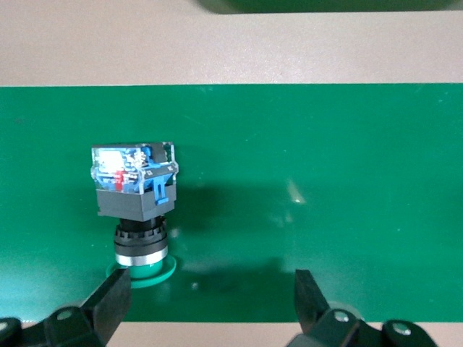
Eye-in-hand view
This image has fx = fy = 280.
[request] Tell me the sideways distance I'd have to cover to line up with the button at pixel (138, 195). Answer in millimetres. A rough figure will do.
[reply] Left: 37 millimetres.
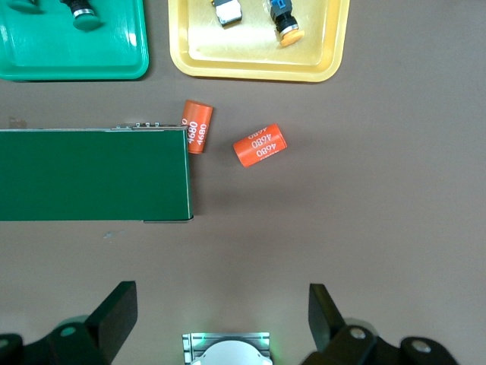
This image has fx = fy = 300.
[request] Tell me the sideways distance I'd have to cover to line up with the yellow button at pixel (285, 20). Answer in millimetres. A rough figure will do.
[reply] Right: 73 millimetres.
